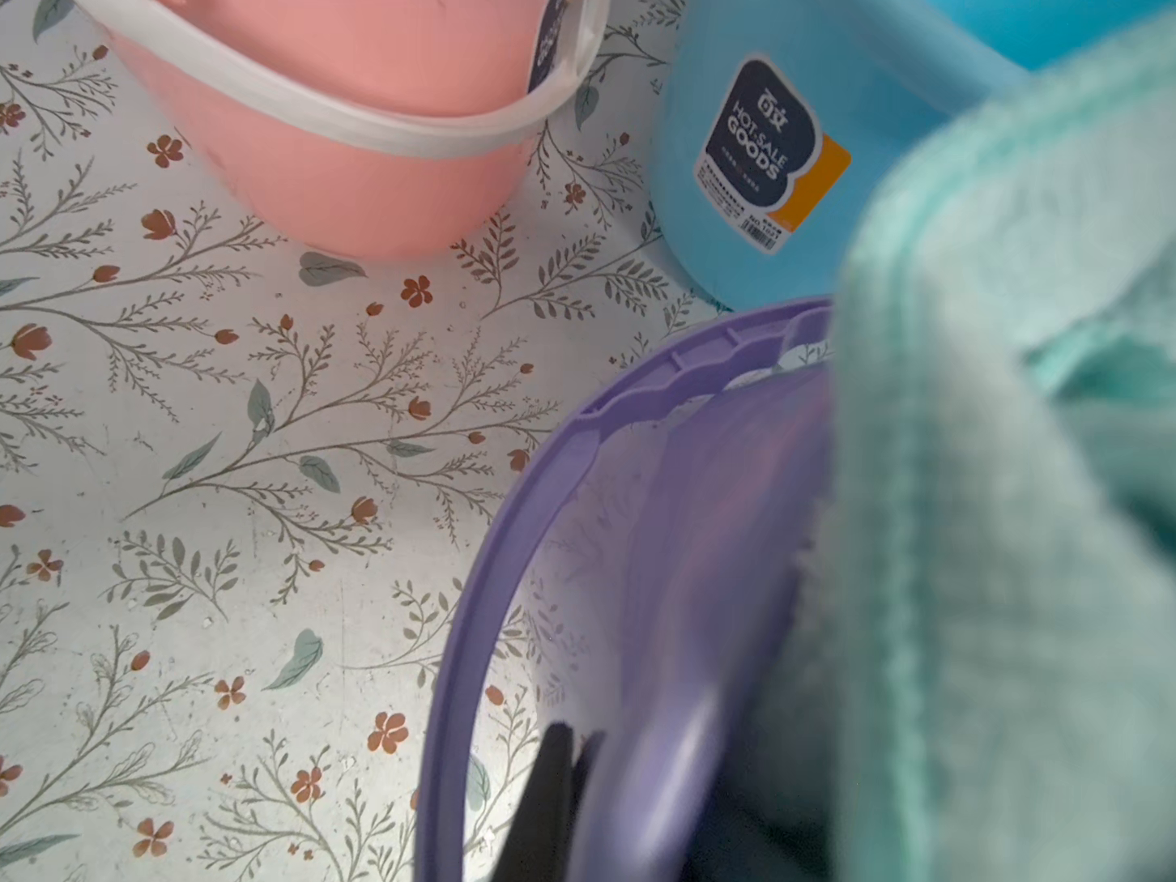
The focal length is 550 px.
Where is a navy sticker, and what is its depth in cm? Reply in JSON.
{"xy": [764, 129], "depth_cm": 20.2}
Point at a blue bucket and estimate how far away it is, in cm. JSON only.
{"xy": [834, 55], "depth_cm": 16.3}
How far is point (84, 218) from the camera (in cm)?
26.5
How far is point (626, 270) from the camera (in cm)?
31.4
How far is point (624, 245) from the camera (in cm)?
31.7
